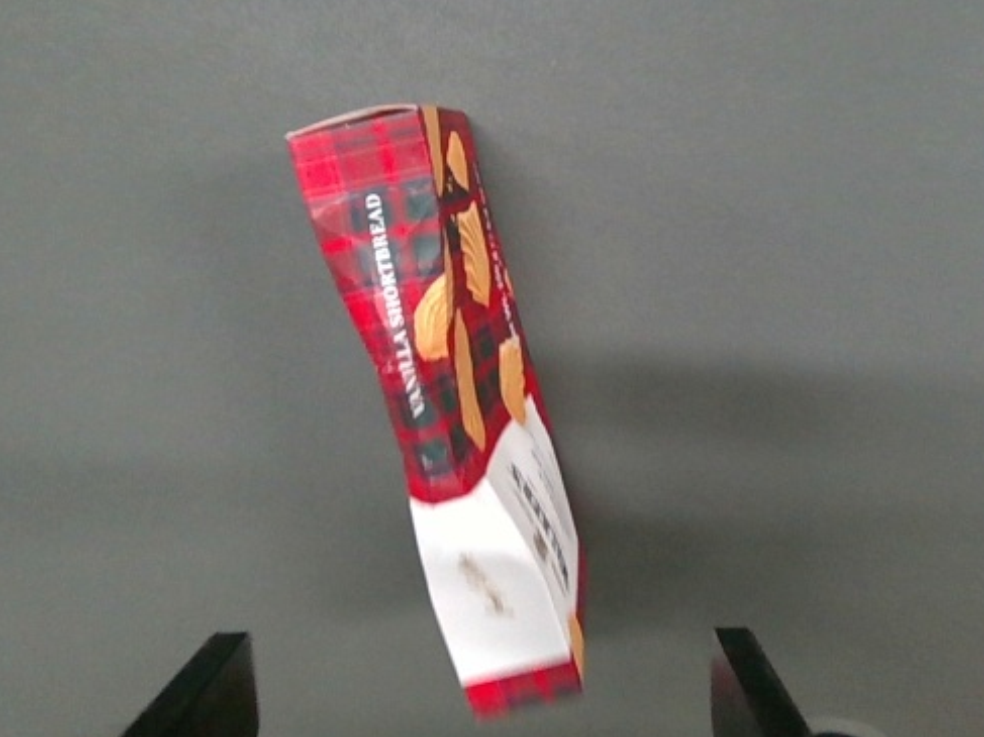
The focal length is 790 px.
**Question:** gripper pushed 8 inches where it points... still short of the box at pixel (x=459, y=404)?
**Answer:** No

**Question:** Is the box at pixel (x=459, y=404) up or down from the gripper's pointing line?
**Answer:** Up

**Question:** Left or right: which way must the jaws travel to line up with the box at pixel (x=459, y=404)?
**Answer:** left

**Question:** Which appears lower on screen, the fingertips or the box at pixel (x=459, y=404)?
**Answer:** The fingertips

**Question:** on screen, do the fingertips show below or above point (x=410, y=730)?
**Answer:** Above

